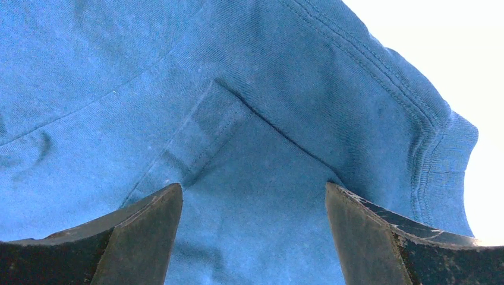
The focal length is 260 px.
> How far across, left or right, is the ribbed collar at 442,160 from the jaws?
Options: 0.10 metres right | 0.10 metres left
0.10 metres right
